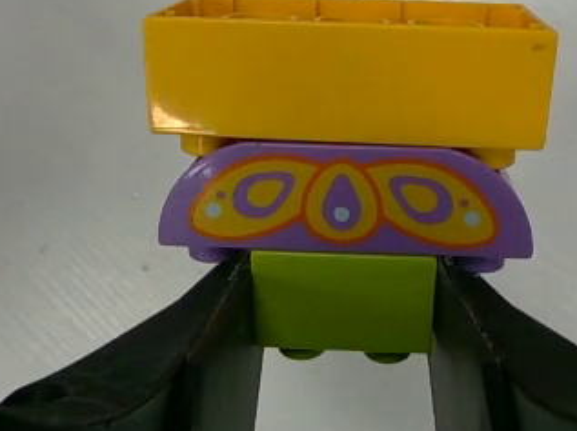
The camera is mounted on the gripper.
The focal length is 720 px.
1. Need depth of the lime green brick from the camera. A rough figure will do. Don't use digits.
Five inches
